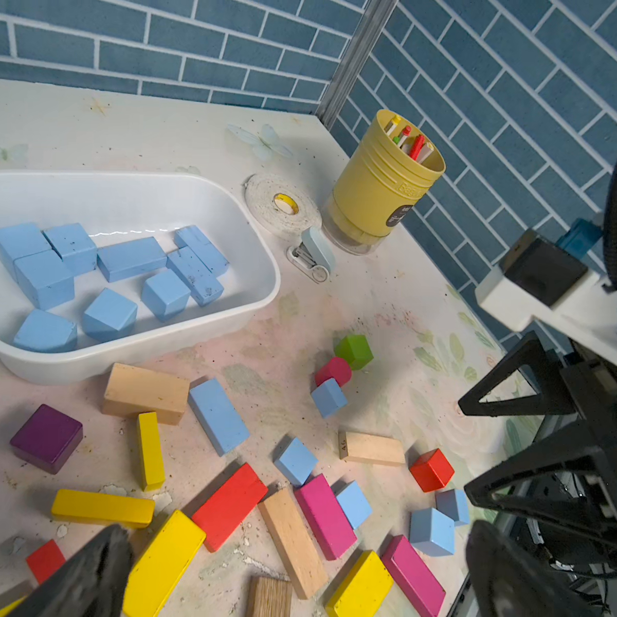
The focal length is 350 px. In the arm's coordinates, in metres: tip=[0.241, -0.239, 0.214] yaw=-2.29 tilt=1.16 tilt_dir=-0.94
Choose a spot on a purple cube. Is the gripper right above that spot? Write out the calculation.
Purple cube: pixel (45, 442)
Spot straight below the gripper: (169, 570)
Error right in the image ≈ -0.092 m
Error up in the image ≈ 0.063 m
Image right, in the arm's axes = (cos(yaw), sin(yaw)) = (cos(-2.29), sin(-2.29)) = (-0.659, -0.752)
Image up, in the arm's axes = (-sin(yaw), cos(yaw)) = (0.752, -0.659)
Move = error right · image right + error up · image up = -0.092 · (-0.659, -0.752) + 0.063 · (0.752, -0.659) = (0.108, 0.028) m
Target = tip + move = (0.241, -0.239) + (0.108, 0.028) = (0.349, -0.211) m
Distance to move = √(0.108² + 0.028²) = 0.112 m
Lined up (within 0.02 m)? 0.112 ≥ 0.02, so no
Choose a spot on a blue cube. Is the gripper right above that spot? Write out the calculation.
Blue cube: pixel (45, 279)
Spot straight below the gripper: (169, 570)
Error right in the image ≈ -0.134 m
Error up in the image ≈ 0.176 m
Image right, in the arm's axes = (cos(yaw), sin(yaw)) = (cos(-2.29), sin(-2.29)) = (-0.659, -0.752)
Image up, in the arm's axes = (-sin(yaw), cos(yaw)) = (0.752, -0.659)
Move = error right · image right + error up · image up = -0.134 · (-0.659, -0.752) + 0.176 · (0.752, -0.659) = (0.221, -0.015) m
Target = tip + move = (0.241, -0.239) + (0.221, -0.015) = (0.462, -0.254) m
Distance to move = √(0.221² + (-0.015)²) = 0.222 m
Lined up (within 0.02 m)? 0.222 ≥ 0.02, so no
